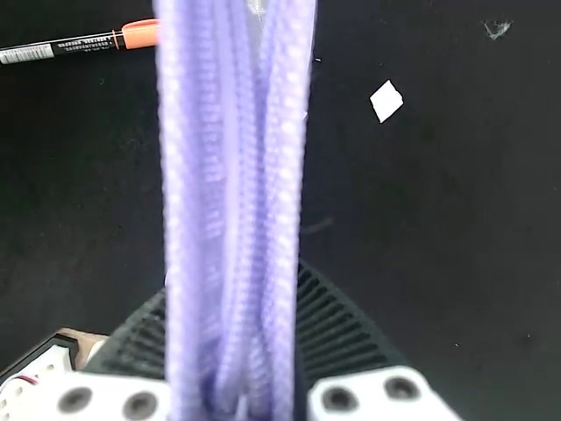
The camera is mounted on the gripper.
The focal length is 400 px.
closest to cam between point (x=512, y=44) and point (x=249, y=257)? I'd say point (x=249, y=257).
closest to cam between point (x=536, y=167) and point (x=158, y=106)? I'd say point (x=158, y=106).
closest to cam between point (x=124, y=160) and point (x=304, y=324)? I'd say point (x=304, y=324).
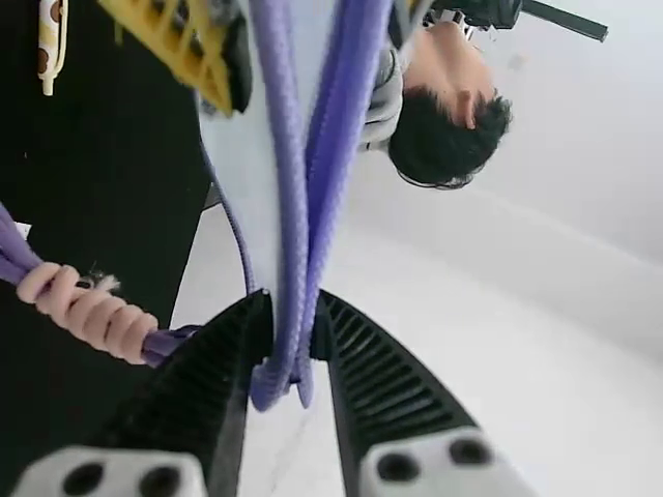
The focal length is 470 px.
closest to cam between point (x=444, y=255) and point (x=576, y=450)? I'd say point (x=576, y=450).
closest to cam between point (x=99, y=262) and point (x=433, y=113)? I'd say point (x=99, y=262).
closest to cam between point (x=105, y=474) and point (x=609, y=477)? I'd say point (x=105, y=474).
